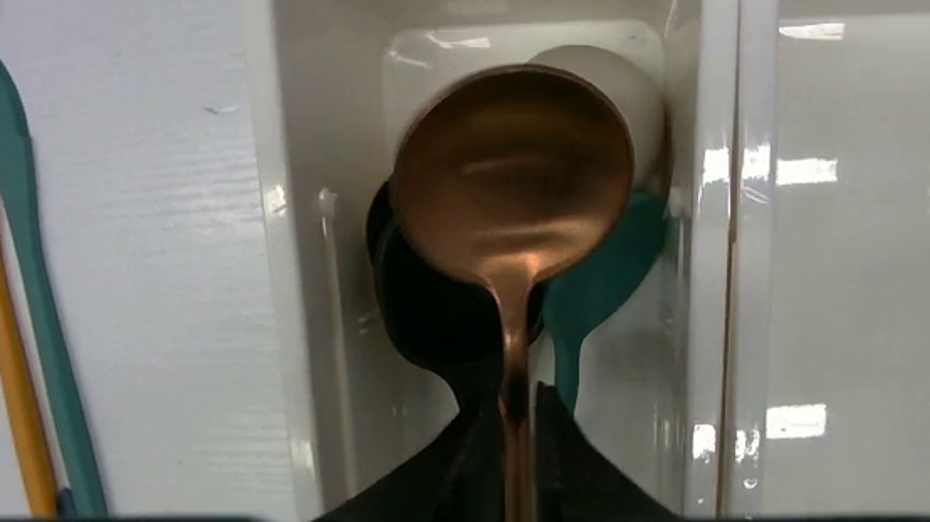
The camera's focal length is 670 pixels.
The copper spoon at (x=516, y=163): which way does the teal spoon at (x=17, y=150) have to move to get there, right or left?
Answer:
right
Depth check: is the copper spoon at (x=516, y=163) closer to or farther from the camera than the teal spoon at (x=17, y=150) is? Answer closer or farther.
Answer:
closer
